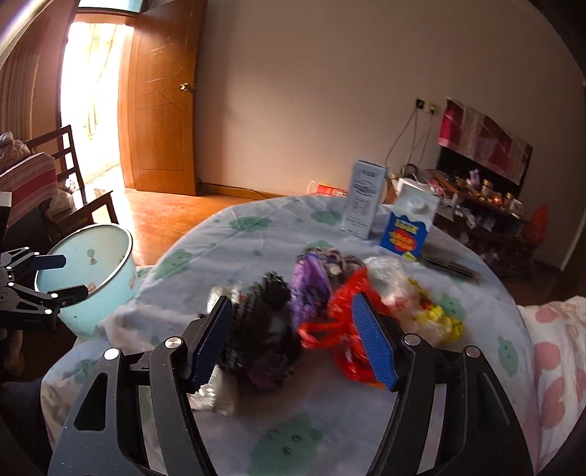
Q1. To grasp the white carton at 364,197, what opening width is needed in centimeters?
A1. 5.7

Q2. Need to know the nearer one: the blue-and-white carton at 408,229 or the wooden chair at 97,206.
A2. blue-and-white carton

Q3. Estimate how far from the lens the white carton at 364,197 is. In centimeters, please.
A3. 35.4

